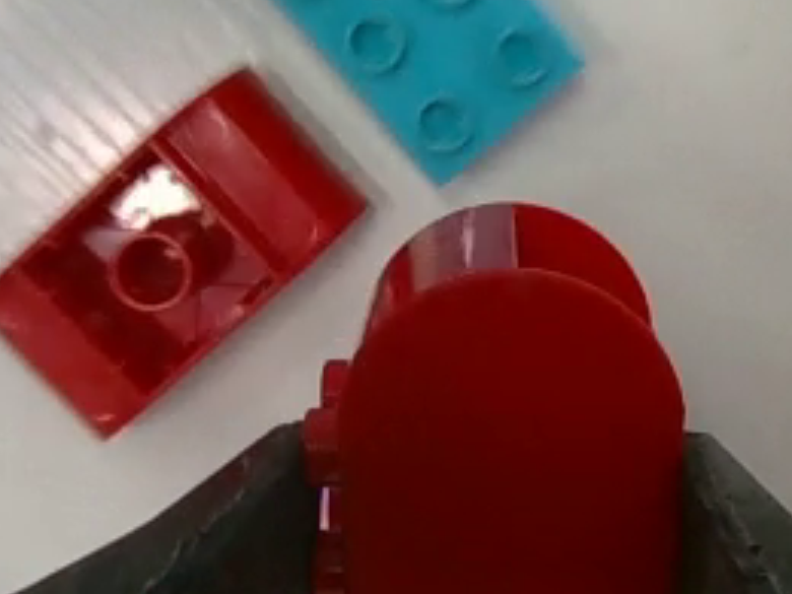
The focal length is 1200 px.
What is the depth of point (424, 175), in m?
0.208
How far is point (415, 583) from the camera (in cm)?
13.0
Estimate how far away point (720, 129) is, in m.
0.210
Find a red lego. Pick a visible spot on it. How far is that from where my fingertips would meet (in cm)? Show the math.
Where the fingertips would meet: at (493, 459), depth ≈ 14.9 cm
Red lego: at (211, 217), depth ≈ 19.7 cm
Ahead = object depth − fingertip depth = 19.7 − 14.9 = 4.8 cm
Right of the fingertips ≈ -4.8 cm
Down from the fingertips ≈ -3.4 cm
Straight-line distance = √(ahead² + right² + down²) = √(4.8² + (-4.8)² + (-3.4)²) = 7.6 cm
